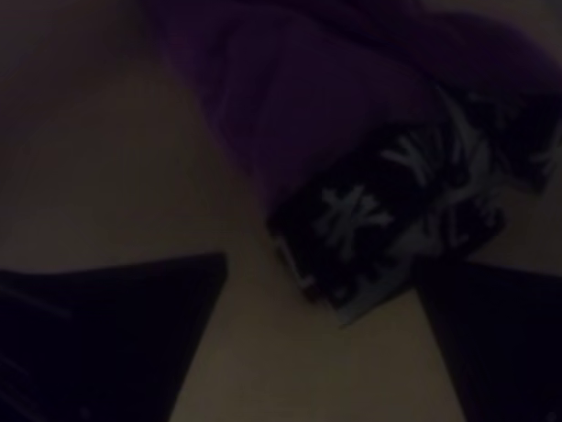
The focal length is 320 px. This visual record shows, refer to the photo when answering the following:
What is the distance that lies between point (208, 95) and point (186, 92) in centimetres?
2.3

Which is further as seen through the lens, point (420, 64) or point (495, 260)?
point (495, 260)

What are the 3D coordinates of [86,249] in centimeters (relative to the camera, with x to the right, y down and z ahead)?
(-9.7, 2.1, 13.5)

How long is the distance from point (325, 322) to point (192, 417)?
86 mm

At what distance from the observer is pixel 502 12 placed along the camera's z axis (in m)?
0.201

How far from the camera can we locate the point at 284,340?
14.2 cm

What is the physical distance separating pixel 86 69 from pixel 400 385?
0.250m

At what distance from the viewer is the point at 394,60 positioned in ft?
0.459

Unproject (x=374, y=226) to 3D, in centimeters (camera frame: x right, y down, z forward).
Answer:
(3.3, 0.6, 11.0)

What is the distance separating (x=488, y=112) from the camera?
116 millimetres

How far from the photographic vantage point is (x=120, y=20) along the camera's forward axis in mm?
150

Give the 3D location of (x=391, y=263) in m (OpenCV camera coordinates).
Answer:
(0.041, 0.020, 0.111)

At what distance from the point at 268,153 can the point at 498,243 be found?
154 mm

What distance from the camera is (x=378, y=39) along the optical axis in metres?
0.144

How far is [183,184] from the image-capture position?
14.5 cm

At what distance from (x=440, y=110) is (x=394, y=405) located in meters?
0.160

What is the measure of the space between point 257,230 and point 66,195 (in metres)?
0.103

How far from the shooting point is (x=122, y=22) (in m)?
0.150

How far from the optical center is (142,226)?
14.0 centimetres
